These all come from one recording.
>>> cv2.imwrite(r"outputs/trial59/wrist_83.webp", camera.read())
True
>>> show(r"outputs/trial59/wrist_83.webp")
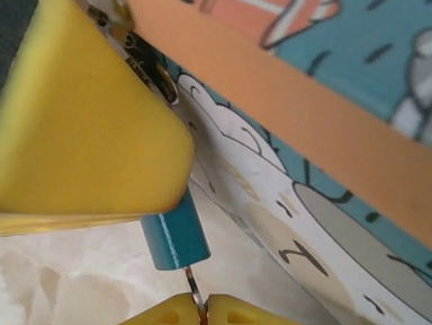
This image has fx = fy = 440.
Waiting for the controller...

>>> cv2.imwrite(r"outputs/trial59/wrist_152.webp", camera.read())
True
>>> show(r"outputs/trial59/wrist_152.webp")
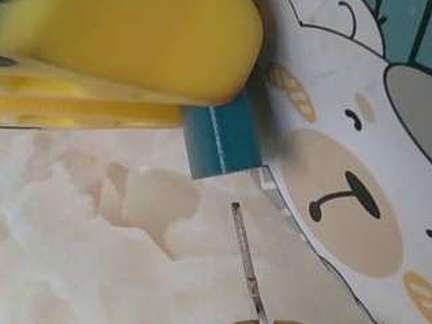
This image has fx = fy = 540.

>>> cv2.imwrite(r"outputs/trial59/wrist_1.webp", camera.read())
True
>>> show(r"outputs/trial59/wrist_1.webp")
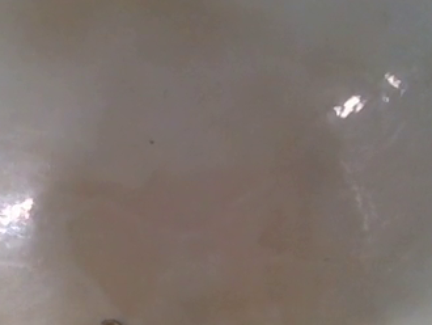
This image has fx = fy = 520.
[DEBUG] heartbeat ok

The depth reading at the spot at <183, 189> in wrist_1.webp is 72 mm.
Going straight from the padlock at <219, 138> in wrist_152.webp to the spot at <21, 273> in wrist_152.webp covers 132 mm.
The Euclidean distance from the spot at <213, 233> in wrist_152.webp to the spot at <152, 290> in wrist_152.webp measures 28 mm.
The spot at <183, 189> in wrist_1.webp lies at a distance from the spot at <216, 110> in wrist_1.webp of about 12 mm.
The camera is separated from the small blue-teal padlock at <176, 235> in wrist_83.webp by 88 mm.
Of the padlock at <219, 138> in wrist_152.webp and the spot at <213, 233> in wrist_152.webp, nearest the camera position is the padlock at <219, 138> in wrist_152.webp.
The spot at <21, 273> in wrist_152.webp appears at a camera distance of 195 mm.
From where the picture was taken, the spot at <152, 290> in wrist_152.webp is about 181 mm away.
